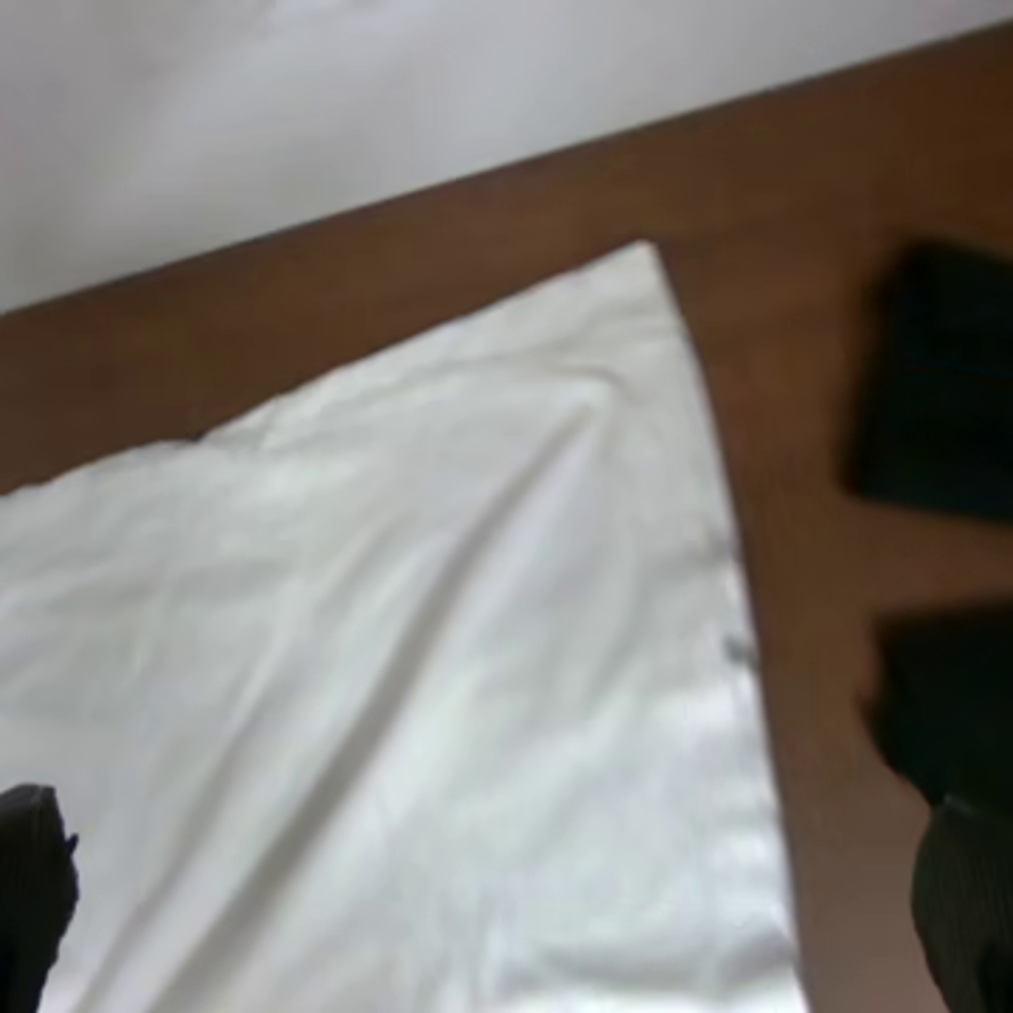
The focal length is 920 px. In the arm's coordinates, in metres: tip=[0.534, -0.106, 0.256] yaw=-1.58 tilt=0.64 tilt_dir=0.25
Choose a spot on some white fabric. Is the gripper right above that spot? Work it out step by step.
White fabric: pixel (347, 634)
Where the gripper would land: (623, 722)
Gap right in the image: about -0.112 m
Gap up in the image: about 0.033 m
Image right, in the arm's axes = (cos(yaw), sin(yaw)) = (cos(-1.58), sin(-1.58)) = (-0.009, -1.000)
Image up, in the arm's axes = (-sin(yaw), cos(yaw)) = (1.000, -0.009)
Move = gap right * image right + gap up * image up = -0.112 * (-0.009, -1.000) + 0.033 * (1.000, -0.009) = (0.034, 0.112) m
Target = tip + move = (0.534, -0.106) + (0.034, 0.112) = (0.568, 0.006) m
Distance to move = sqrt(0.034^2 + 0.112^2) = 0.117 m
Lined up (within 0.02 m)? 0.117 >= 0.02, so no
